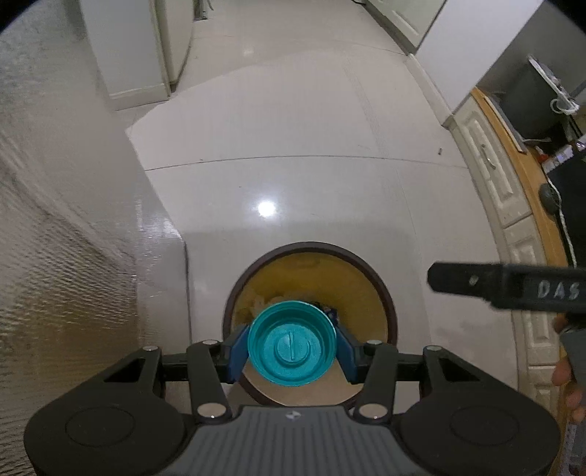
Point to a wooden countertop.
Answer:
(520, 172)

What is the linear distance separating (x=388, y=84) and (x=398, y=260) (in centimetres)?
80.0

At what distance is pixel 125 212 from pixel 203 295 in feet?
1.271

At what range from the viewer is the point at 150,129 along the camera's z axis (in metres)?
0.690

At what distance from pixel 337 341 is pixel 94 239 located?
0.597 feet

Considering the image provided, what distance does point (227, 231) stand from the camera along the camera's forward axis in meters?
0.646

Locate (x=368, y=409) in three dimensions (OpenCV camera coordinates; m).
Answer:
(0.019, 0.036, 0.061)

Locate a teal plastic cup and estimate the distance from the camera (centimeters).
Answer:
(291, 342), 15.0 centimeters

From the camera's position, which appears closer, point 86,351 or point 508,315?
point 86,351

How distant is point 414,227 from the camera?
0.736 meters

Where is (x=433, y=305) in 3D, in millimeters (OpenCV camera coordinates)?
(390, 107, 683)

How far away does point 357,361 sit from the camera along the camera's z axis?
0.338 feet

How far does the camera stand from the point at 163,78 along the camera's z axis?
2.122 ft

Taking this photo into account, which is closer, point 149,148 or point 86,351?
point 86,351

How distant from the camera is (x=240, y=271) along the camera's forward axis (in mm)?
625

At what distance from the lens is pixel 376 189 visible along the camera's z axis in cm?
74.9

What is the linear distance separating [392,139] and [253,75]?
54.8 cm

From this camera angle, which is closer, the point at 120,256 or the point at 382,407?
the point at 382,407

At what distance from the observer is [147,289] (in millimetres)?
281
